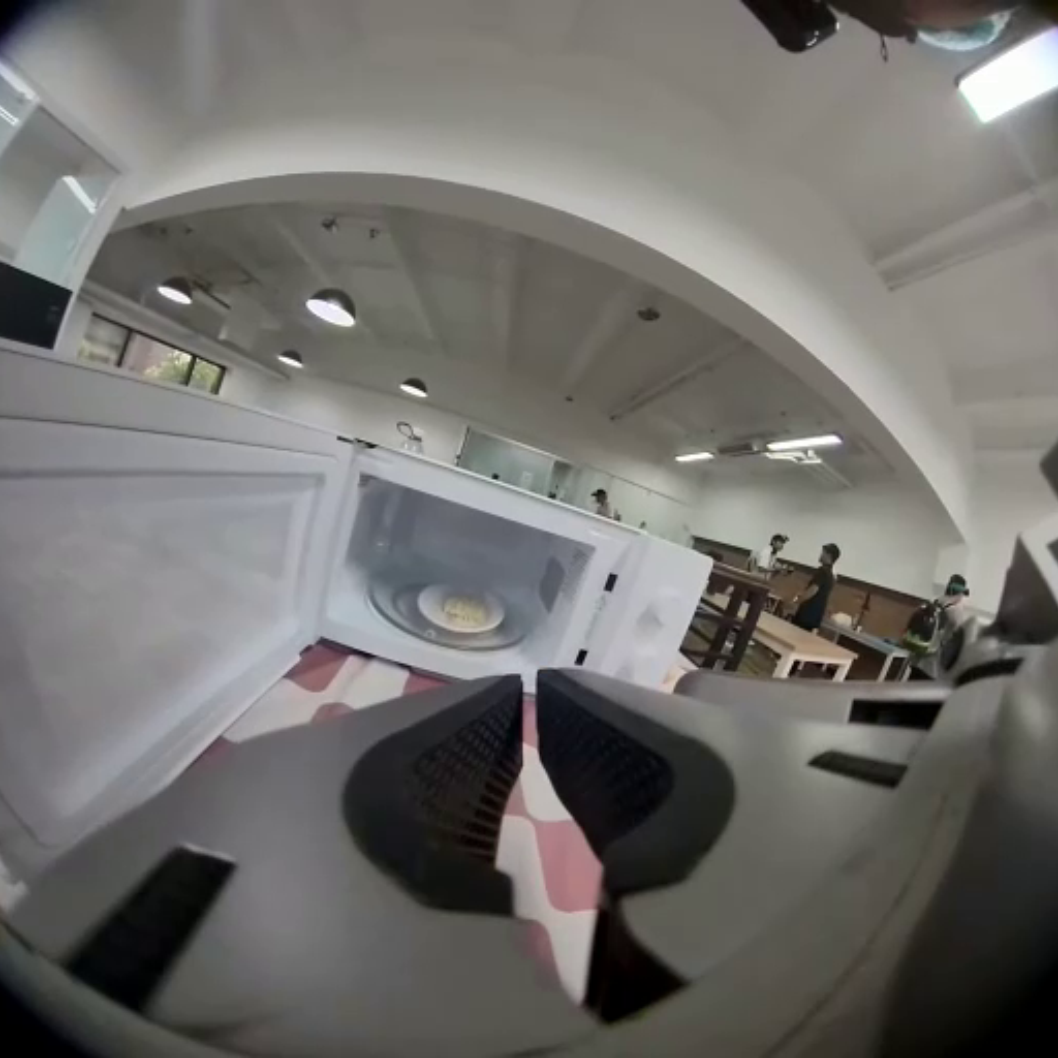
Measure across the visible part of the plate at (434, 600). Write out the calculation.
Real size ≈ 12.2 cm
Edges: (419, 602), (502, 618)
Size in pixels = √((502 − 419)² + (618 − 602)²) = 85 px
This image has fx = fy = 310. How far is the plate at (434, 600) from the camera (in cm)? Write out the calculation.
Distance from the camera = focal length × real size ÷ size in pixels = 310 × 12.2 ÷ 85 = 44.5 cm
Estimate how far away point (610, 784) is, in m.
0.07
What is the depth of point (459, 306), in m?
2.87
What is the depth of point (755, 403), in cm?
279.1
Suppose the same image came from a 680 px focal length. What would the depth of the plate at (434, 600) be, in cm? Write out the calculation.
Distance from the camera = focal length × real size ÷ size in pixels = 680 × 12.2 ÷ 85 = 97.6 cm
